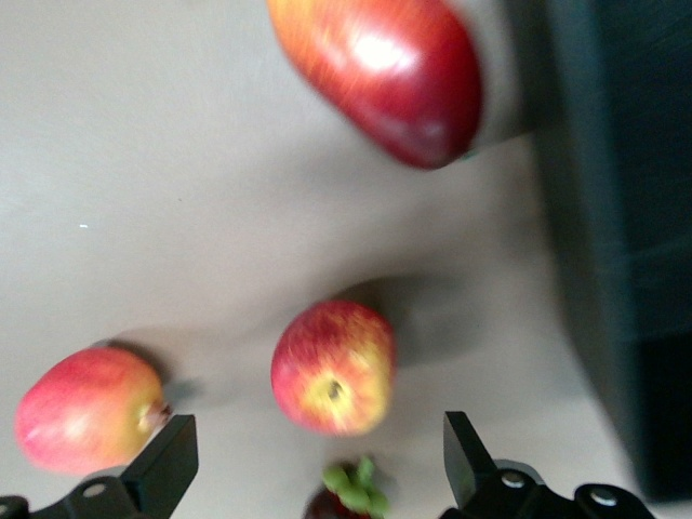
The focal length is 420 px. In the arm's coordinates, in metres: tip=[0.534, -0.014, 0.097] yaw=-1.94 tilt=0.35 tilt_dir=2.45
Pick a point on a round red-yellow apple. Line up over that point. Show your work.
Round red-yellow apple: at (332, 367)
Going straight down, the gripper lands at: (340, 343)
Offset right in the picture ≈ -0.003 m
Offset up in the picture ≈ -0.011 m
Picture right, in the arm's axes = (cos(yaw), sin(yaw)) = (cos(-1.94), sin(-1.94)) = (-0.361, -0.933)
Picture up, in the arm's axes = (-sin(yaw), cos(yaw)) = (0.933, -0.361)
Move = offset right × picture right + offset up × picture up = -0.003 × (-0.361, -0.933) + (-0.011) × (0.933, -0.361) = (-0.009, 0.007) m
New position = tip + move = (0.534, -0.014) + (-0.009, 0.007) = (0.525, -0.007) m
Length of the move = √((-0.009)² + 0.007²) = 0.011 m
Lined up already (within 0.02 m)? 0.011 < 0.02, so yes
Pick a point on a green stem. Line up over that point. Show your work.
Green stem: at (348, 495)
Going straight down, the gripper lands at: (340, 343)
Offset right in the picture ≈ -0.002 m
Offset up in the picture ≈ -0.145 m
Picture right, in the arm's axes = (cos(yaw), sin(yaw)) = (cos(-1.94), sin(-1.94)) = (-0.361, -0.933)
Picture up, in the arm's axes = (-sin(yaw), cos(yaw)) = (0.933, -0.361)
Move = offset right × picture right + offset up × picture up = -0.002 × (-0.361, -0.933) + (-0.145) × (0.933, -0.361) = (-0.135, 0.054) m
New position = tip + move = (0.534, -0.014) + (-0.135, 0.054) = (0.399, 0.040) m
Length of the move = √((-0.135)² + 0.054²) = 0.145 m
Lined up already (within 0.02 m)? 0.145 ≥ 0.02, so no
